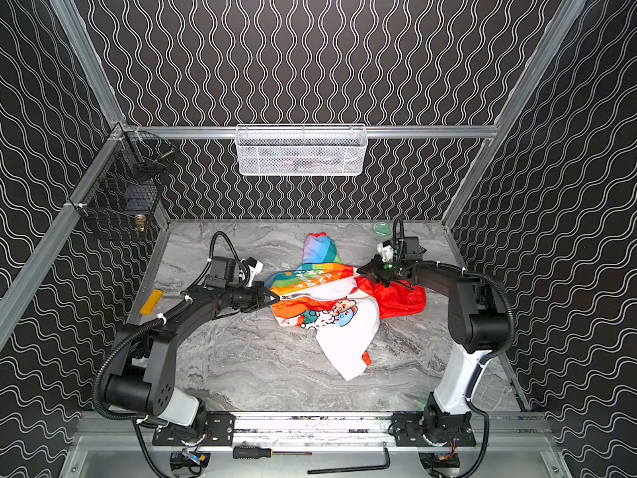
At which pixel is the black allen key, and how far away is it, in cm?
(387, 450), 72.4 cm
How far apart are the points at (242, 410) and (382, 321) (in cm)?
49.5
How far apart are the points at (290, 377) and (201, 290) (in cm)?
37.7
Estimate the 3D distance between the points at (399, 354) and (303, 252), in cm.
46.6
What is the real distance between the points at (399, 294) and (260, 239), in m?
0.547
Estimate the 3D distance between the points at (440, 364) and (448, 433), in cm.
20.8
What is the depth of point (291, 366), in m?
0.860
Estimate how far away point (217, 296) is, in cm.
66.1
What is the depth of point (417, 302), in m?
0.948
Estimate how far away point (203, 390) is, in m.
0.822
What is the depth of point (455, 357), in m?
0.597
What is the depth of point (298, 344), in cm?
90.2
